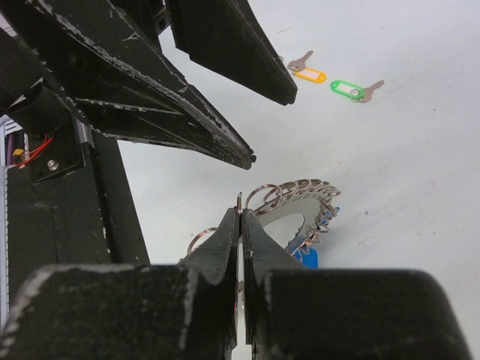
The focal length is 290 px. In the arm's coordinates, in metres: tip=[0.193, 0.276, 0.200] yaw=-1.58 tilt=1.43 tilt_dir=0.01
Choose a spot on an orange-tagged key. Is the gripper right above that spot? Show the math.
Orange-tagged key: at (307, 73)
Where the gripper would land: (260, 287)
Offset right in the image ≈ 0.080 m
Offset up in the image ≈ 0.304 m
Image right, in the arm's axes = (cos(yaw), sin(yaw)) = (cos(-1.58), sin(-1.58)) = (-0.009, -1.000)
Image up, in the arm's axes = (-sin(yaw), cos(yaw)) = (1.000, -0.009)
Move = offset right * image right + offset up * image up = 0.080 * (-0.009, -1.000) + 0.304 * (1.000, -0.009) = (0.303, -0.083) m
Target = tip + move = (0.193, 0.276) + (0.303, -0.083) = (0.496, 0.193) m
Distance to move = sqrt(0.303^2 + (-0.083)^2) = 0.314 m
Lined up (within 0.02 m)? 0.314 >= 0.02, so no
